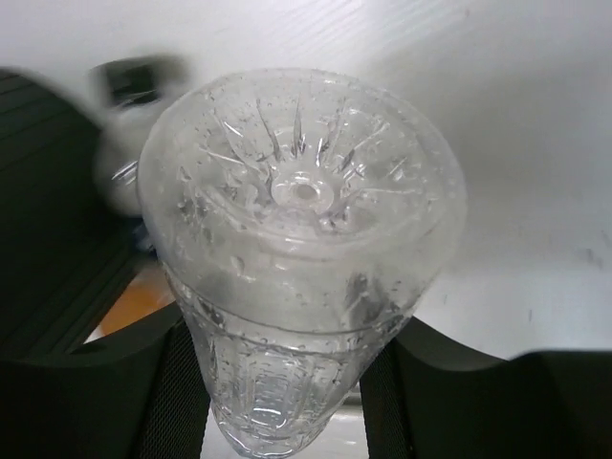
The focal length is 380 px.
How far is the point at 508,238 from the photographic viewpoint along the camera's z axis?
0.206 m

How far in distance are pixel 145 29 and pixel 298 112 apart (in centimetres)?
11.9

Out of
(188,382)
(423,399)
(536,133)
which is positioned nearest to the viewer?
(423,399)

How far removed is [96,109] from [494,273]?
0.274 m

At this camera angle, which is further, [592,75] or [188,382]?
[592,75]

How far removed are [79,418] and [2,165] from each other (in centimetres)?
20.1

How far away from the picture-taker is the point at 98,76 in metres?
0.186

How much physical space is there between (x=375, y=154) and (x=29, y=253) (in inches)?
7.37

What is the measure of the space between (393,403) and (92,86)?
0.251m

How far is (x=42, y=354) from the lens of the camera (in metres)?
0.211

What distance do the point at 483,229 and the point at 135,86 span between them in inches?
7.86

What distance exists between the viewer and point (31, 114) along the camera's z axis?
224 millimetres

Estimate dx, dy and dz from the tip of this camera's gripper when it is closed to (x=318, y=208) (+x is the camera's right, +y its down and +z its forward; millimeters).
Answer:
(11, -27, 2)

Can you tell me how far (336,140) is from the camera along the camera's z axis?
0.140 meters

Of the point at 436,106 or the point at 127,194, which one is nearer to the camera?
the point at 436,106

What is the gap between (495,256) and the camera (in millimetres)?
216

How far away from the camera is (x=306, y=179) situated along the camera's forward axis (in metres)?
0.147

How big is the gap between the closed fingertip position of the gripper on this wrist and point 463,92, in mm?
112

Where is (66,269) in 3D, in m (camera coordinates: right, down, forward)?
(-0.140, 0.020, 0.217)

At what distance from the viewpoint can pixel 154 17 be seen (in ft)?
0.621

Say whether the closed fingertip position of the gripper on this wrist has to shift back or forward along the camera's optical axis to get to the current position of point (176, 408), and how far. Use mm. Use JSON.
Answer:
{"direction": "back", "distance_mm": 58}

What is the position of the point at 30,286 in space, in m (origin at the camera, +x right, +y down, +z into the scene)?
(-0.147, 0.027, 0.197)

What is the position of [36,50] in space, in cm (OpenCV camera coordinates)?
(-16.6, -11.4, 22.8)

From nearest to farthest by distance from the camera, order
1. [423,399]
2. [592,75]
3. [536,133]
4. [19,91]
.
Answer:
[423,399], [592,75], [536,133], [19,91]

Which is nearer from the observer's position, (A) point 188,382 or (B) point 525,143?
(A) point 188,382

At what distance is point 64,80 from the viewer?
0.776ft

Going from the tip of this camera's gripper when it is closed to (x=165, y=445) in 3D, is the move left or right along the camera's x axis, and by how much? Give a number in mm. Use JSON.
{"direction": "left", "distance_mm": 26}
